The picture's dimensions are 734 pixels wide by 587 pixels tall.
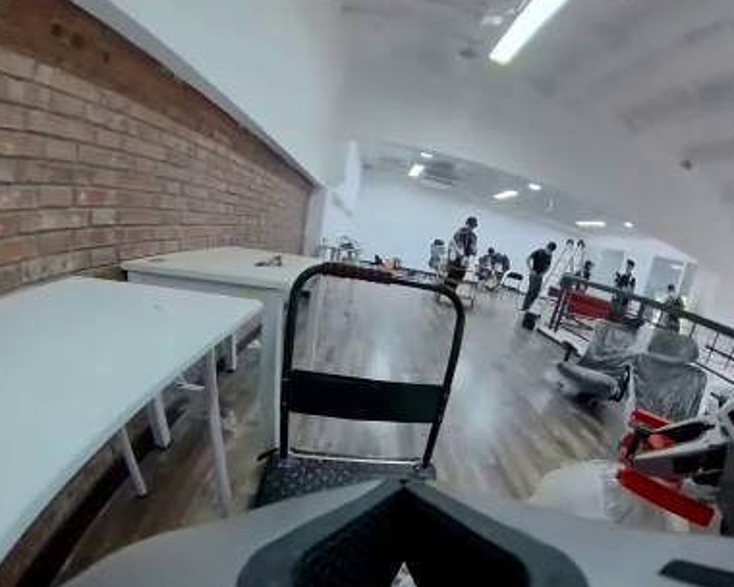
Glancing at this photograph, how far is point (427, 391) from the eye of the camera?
823 millimetres

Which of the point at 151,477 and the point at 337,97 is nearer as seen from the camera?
the point at 151,477

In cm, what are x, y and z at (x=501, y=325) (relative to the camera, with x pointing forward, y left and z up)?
(407.3, -200.1, -44.0)

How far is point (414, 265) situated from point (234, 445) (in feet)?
15.883

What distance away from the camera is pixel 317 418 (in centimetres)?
140.6

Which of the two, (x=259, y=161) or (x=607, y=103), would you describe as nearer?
(x=259, y=161)

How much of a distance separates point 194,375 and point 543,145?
4.465 meters

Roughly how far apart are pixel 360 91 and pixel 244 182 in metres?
2.518

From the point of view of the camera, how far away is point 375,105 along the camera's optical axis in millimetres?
3380

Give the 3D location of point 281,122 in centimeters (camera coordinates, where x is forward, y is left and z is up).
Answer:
(173.6, 54.3, 107.8)

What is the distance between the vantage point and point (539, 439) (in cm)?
140.3

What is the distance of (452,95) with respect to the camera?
130.52 inches

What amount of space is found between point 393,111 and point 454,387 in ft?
10.726

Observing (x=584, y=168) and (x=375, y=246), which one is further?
(x=375, y=246)

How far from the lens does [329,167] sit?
351.4cm

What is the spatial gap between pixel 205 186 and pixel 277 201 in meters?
1.120

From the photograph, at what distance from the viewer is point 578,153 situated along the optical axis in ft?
10.920

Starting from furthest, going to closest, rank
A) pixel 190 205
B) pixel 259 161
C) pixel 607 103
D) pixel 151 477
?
pixel 607 103 > pixel 259 161 > pixel 190 205 > pixel 151 477

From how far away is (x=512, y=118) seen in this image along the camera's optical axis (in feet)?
10.910

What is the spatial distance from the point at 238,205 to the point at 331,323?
5.086 ft

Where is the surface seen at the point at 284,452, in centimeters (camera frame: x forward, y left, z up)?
(83.4, 27.3, -50.0)

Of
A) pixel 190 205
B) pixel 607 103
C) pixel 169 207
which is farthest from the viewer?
pixel 607 103

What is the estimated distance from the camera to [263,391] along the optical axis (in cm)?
93.6
